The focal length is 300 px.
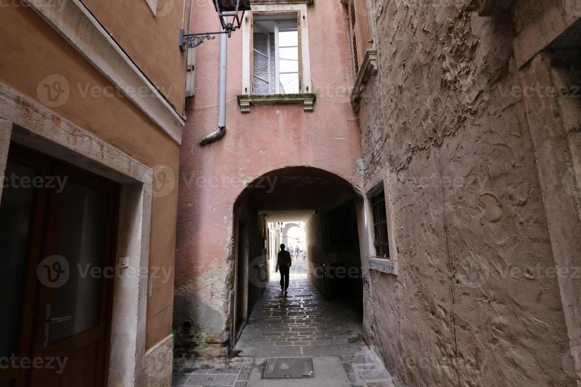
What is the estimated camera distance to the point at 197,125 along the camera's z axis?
489 cm

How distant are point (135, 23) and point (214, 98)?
2.18 m

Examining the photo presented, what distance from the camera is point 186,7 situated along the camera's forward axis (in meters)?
4.34

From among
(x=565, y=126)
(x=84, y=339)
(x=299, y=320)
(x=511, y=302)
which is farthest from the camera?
(x=299, y=320)

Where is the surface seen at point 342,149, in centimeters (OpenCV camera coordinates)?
(84, -71, 482)

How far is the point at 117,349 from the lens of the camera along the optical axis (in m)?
2.57

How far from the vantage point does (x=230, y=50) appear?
17.1ft

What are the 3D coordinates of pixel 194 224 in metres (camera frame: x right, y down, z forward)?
(-1.47, 0.47, 4.58)

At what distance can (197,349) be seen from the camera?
4.27 meters

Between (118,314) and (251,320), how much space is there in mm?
4241

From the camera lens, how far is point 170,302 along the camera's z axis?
10.9ft

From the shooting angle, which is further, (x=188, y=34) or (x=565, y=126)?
(x=188, y=34)

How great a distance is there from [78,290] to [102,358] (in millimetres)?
671

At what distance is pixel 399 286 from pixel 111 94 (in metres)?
3.38

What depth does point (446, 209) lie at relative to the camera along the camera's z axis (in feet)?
7.62

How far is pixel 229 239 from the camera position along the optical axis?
4.56 meters

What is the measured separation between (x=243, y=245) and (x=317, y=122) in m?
3.54

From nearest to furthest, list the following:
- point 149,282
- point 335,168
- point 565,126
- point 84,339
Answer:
point 565,126 → point 84,339 → point 149,282 → point 335,168

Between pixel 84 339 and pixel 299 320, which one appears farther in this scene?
pixel 299 320

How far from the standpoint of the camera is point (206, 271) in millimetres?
4469

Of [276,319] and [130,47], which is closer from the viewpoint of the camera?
[130,47]

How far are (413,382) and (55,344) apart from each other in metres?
3.06

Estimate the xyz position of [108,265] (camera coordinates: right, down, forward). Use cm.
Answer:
(-161, 64, 266)
